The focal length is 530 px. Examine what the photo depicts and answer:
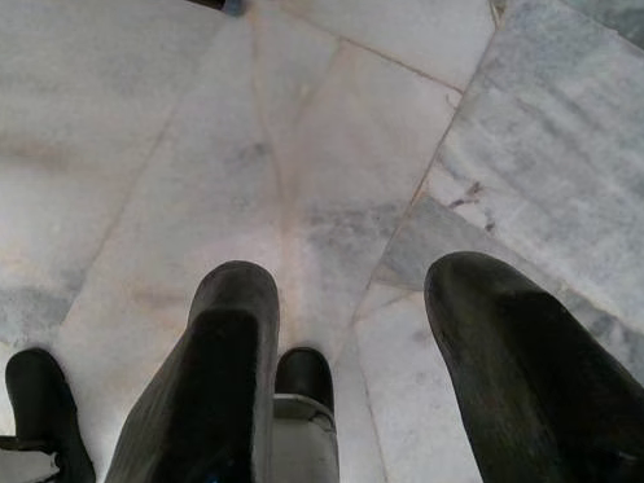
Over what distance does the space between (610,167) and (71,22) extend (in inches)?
27.74

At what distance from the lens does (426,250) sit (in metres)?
0.644

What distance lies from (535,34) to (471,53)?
0.279 ft

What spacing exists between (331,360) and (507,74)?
0.418 m

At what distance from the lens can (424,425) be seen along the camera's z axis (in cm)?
62.5

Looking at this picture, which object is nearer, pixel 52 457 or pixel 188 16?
pixel 52 457

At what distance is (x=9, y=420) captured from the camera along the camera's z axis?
61.6 centimetres

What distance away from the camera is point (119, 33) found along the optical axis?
65.3 centimetres

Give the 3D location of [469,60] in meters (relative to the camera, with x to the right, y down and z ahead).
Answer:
(0.184, -0.227, 0.666)

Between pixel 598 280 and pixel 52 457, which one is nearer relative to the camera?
pixel 52 457

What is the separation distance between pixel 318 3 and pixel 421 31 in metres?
0.136

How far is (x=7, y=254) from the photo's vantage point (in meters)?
0.631

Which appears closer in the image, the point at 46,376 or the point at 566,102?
the point at 46,376

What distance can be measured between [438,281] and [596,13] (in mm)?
720

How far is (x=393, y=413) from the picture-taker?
2.051 ft

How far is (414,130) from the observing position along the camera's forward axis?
2.151 feet

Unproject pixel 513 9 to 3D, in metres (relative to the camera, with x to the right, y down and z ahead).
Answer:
(0.240, -0.291, 0.673)

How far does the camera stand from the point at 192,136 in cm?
64.6

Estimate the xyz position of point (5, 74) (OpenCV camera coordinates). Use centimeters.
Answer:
(-41.0, -21.7, 64.9)

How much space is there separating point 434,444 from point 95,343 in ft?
1.419

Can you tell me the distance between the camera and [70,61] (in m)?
0.650
